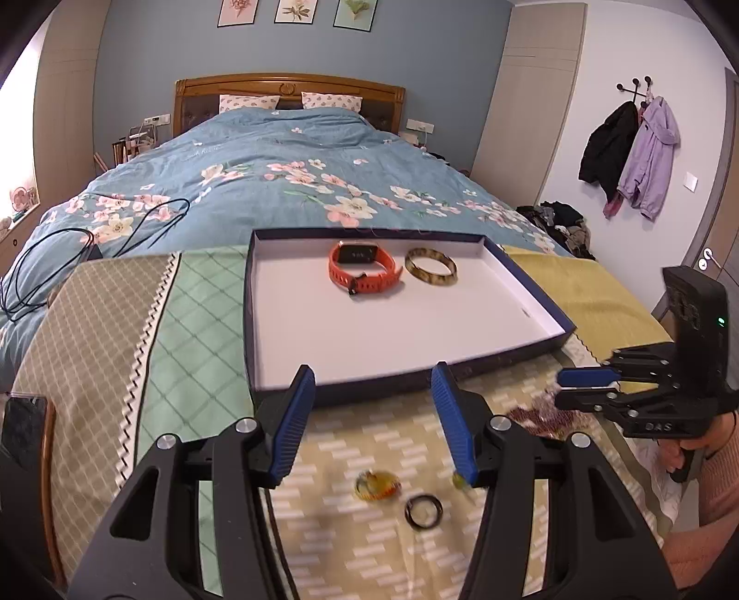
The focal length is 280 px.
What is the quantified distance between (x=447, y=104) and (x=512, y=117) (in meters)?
0.58

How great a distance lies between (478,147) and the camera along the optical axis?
232.6cm

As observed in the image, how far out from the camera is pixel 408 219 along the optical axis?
0.61 m

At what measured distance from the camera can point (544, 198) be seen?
1711 millimetres

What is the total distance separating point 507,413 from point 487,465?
14.9cm

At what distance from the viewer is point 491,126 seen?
2091 mm

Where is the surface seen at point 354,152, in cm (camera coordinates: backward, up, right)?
(-119.4, 67.3, -8.4)

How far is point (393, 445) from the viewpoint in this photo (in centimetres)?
15.7

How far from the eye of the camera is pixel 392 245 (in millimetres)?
326

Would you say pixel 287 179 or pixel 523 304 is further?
pixel 287 179

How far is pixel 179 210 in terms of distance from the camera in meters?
0.56

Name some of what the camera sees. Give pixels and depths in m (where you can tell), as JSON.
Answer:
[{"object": "blue flowered bed", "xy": [277, 185], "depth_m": 0.551}, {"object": "tortoiseshell bangle", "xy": [431, 267]}, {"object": "dark blue tray", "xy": [402, 386], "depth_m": 0.175}, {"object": "black cable", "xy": [69, 249]}, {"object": "orange watch band", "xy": [363, 270]}, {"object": "black ring", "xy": [424, 510]}]

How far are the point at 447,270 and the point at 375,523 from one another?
0.27m

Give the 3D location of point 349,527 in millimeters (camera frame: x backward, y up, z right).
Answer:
(-112, -120, -12)

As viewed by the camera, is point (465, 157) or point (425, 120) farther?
point (465, 157)

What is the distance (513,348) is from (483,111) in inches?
108.54

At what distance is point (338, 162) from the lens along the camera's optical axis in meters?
0.93

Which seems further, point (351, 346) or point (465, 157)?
point (465, 157)
